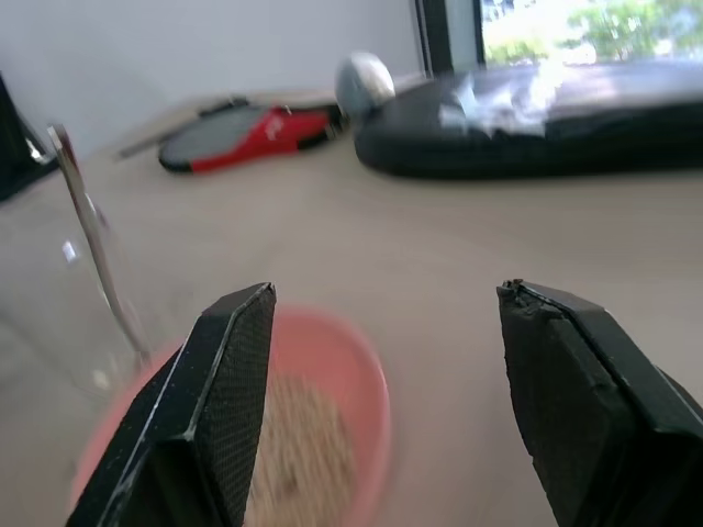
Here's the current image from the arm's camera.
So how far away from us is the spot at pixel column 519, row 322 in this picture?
about 0.089 metres
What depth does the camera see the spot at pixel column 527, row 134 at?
about 0.317 metres
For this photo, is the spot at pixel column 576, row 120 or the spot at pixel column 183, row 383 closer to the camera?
the spot at pixel column 183, row 383
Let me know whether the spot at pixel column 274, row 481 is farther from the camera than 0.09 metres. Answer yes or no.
yes
